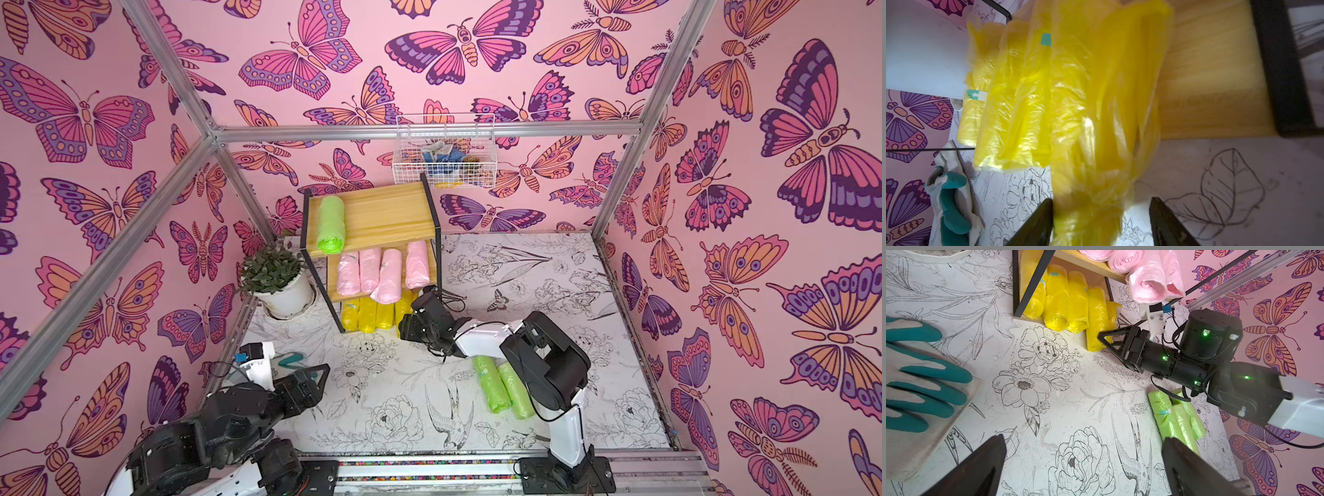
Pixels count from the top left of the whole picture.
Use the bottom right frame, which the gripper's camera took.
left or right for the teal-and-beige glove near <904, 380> Left
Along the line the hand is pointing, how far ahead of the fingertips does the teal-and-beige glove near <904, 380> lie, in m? Roughly 0.098 metres
